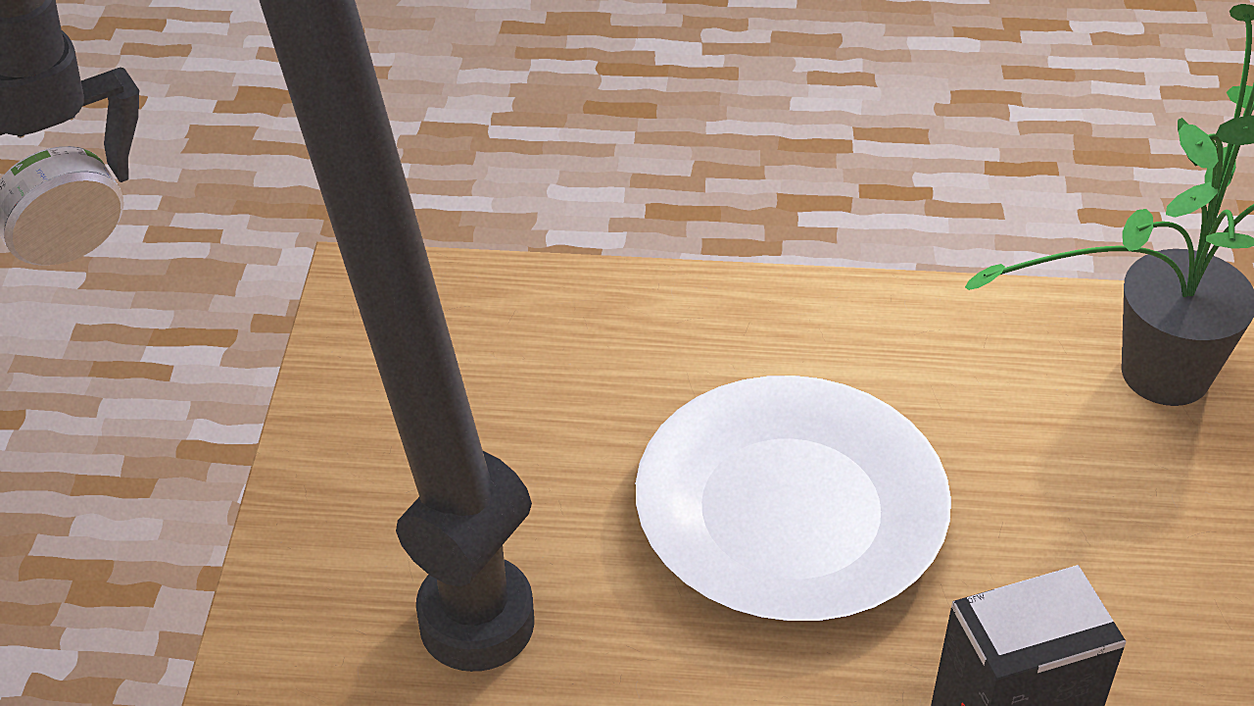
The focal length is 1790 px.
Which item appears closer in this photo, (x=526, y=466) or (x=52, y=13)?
(x=52, y=13)

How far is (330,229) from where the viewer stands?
2546 millimetres

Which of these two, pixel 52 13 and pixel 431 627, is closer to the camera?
pixel 52 13

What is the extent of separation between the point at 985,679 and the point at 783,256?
1461 millimetres

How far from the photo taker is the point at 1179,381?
4.582ft

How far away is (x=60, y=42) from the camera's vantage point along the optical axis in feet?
3.650

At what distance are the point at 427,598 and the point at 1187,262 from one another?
2.119 ft

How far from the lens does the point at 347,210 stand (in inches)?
39.32

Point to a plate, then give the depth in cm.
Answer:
(793, 498), 135.8 cm

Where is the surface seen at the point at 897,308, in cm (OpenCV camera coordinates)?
(22.7, -3.7, 150.3)

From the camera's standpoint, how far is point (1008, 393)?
4.710ft

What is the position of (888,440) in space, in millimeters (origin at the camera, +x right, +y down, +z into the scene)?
(201, 68, 1383)

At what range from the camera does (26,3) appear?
106.7 centimetres

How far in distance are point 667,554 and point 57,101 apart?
52.2 centimetres

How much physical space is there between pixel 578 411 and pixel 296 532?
241mm

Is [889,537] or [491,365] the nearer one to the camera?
[889,537]

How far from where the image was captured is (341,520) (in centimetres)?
135.3

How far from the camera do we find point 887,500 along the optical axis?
1.354m
